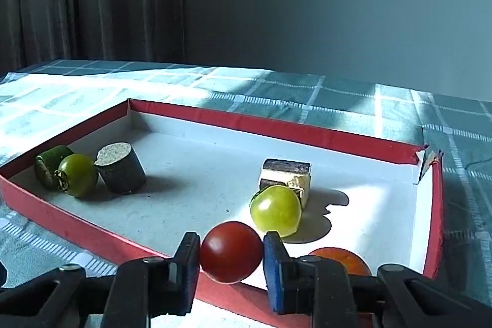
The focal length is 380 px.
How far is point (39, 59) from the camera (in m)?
0.918
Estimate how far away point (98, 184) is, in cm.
31.1
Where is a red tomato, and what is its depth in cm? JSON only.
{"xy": [231, 251], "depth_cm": 13.3}
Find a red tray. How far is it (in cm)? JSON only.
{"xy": [432, 213], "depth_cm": 23.4}
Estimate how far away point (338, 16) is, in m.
1.043
